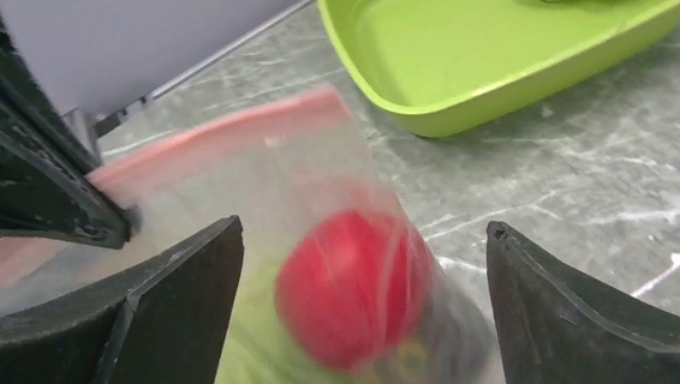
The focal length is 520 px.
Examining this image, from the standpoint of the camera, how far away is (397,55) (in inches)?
23.01

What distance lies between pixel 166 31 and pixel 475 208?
1.526 feet

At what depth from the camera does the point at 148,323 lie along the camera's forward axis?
0.316 ft

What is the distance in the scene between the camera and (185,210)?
20.4 centimetres

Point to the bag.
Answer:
[344,240]

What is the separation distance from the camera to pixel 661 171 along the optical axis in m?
0.431

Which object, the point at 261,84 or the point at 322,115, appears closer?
the point at 322,115

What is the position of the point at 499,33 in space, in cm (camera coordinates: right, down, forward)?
(17.6, -17.6, 55.5)

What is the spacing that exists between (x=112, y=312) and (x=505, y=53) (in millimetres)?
528

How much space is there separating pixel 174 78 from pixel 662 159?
0.592 meters

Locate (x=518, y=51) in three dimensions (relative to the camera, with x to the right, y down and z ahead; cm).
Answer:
(19.0, -15.0, 53.4)

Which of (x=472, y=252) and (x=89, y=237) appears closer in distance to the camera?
(x=89, y=237)

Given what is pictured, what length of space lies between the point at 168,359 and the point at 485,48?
1.704 feet

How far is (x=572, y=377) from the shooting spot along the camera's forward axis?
0.081 meters

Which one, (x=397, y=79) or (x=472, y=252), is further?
(x=397, y=79)

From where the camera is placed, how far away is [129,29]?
660 mm

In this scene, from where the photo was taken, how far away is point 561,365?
0.086 meters

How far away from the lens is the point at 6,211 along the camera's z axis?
20.2 cm
